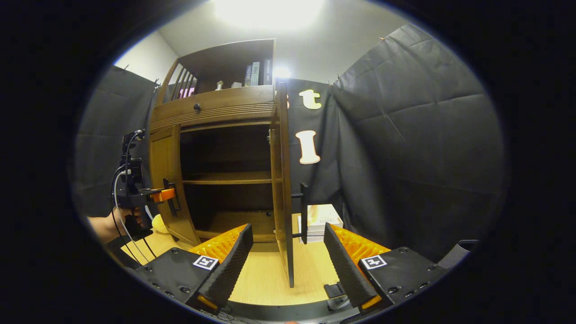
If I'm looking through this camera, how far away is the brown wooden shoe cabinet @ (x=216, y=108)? Approximately 43.6cm
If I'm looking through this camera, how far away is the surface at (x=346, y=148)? Approximately 109.1cm
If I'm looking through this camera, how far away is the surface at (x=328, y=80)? Approximately 137.1cm
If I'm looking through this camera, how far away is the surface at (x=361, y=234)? Approximately 83.6cm
